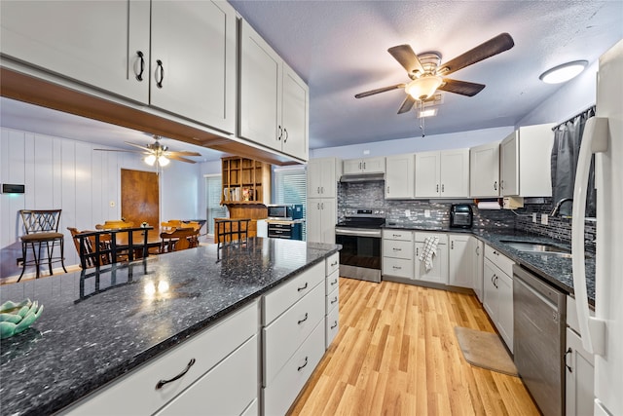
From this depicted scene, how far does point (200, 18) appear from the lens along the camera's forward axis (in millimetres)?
1134

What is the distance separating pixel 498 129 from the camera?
11.9 ft

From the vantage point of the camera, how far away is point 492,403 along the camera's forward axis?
4.81 feet

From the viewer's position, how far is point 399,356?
1906 millimetres

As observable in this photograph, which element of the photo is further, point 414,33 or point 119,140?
point 119,140

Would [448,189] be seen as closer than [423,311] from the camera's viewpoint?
No

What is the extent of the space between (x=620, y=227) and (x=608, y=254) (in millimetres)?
76

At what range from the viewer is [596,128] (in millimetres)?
585

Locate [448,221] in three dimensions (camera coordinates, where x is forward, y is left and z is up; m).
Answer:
(3.79, -2.31, -0.23)

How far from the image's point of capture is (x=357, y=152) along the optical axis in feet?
15.4

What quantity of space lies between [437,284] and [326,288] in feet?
7.95

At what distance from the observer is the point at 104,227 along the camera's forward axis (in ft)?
11.9

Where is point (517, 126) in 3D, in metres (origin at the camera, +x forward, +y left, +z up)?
(3.39, -3.10, 1.23)

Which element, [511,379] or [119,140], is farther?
[119,140]

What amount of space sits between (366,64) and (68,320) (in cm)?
243

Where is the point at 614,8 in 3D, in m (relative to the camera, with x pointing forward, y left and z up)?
(1.41, -1.90, 1.25)

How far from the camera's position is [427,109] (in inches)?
102

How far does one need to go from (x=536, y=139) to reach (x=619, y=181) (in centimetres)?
267

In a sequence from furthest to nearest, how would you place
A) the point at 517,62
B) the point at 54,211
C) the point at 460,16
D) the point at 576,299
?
the point at 54,211
the point at 517,62
the point at 460,16
the point at 576,299

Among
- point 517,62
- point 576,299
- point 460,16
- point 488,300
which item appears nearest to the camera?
point 576,299

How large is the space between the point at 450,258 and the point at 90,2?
4028 millimetres

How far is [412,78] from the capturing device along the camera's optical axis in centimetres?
189

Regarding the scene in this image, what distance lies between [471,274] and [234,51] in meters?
3.73
